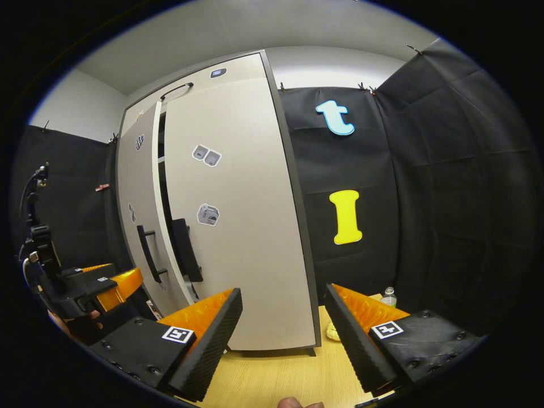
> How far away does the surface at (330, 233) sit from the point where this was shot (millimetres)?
The camera is 927 millimetres from the surface at (330, 233).
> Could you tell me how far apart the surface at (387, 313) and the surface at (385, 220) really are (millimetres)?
Looks like 1004 millimetres.
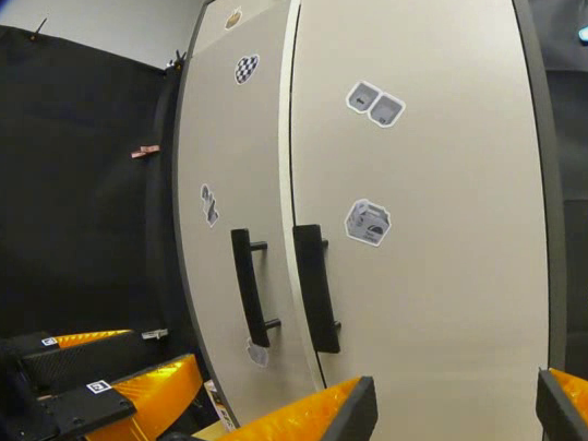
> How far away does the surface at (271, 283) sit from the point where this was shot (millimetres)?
The camera is 419 millimetres from the surface at (271, 283).
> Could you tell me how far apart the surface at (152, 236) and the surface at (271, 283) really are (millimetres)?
Looks like 940 millimetres.
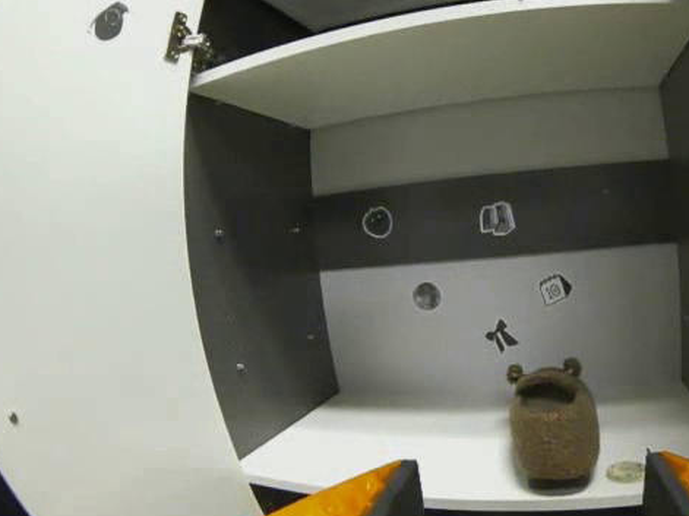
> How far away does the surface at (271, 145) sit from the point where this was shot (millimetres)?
The camera is 601 millimetres from the surface at (271, 145).
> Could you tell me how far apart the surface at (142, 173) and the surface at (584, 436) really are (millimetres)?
Looks like 448 millimetres.
